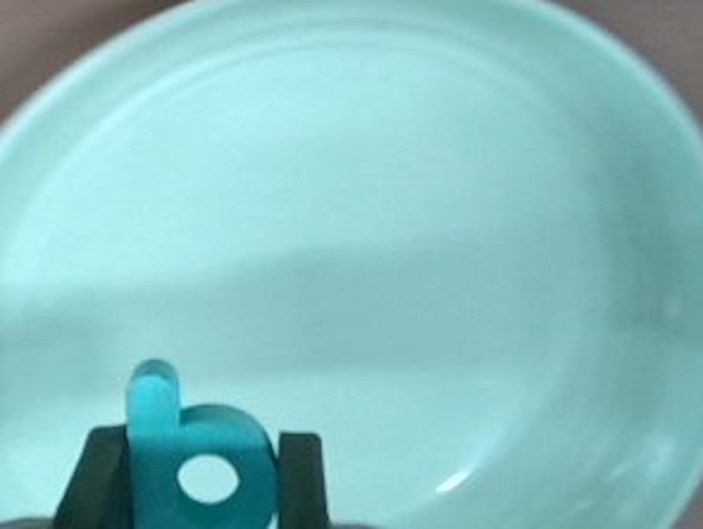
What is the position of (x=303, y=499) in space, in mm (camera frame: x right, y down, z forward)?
(-7, 34, 139)

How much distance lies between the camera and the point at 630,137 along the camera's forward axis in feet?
0.701

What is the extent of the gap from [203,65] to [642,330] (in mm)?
131

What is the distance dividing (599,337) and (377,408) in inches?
2.37

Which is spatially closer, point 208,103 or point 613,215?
point 208,103

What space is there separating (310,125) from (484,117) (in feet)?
0.134

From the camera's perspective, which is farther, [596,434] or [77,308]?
[596,434]

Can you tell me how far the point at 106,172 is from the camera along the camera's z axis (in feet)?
0.658

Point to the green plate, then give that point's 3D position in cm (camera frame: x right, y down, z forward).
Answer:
(458, 196), at (2.5, -1.7, 22.6)

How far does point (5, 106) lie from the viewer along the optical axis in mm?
195

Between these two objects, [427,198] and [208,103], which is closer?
[208,103]

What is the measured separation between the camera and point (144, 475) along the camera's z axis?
152 mm

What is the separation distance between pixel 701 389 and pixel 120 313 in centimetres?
14.6

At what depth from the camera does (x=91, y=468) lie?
14.5 centimetres

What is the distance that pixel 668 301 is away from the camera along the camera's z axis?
9.36 inches

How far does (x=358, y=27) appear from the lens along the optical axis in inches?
7.69

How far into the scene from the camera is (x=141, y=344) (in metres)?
0.222

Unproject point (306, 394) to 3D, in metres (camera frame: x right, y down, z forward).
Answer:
(-0.012, 0.032, 0.239)
